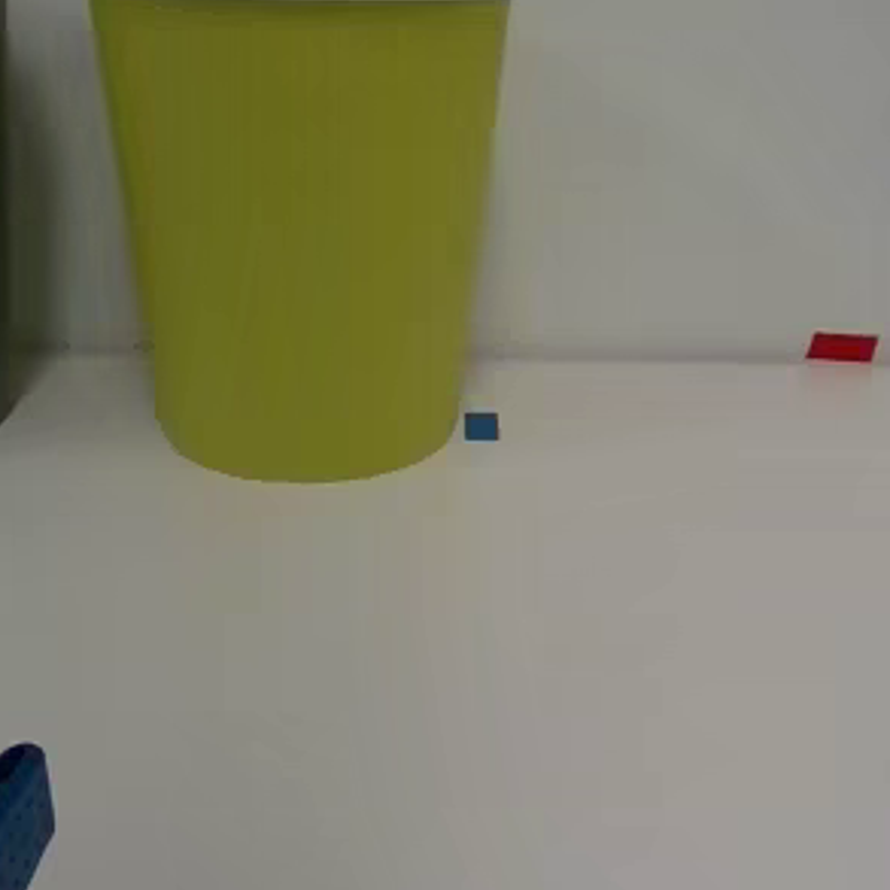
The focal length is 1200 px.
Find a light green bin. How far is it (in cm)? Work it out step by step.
Pixel: (311, 235)
Endpoints: (129, 231), (484, 235)
Apparent span = √((484 − 129)² + (235 − 231)²) = 355 px
Physical span ≈ 17.1 cm
Depth = focal length × physical span / apparent span = 1200 × 17.1 / 355 = 57.8 cm
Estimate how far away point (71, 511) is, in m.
0.548
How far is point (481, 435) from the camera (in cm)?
64.8
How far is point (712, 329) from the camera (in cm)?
76.7
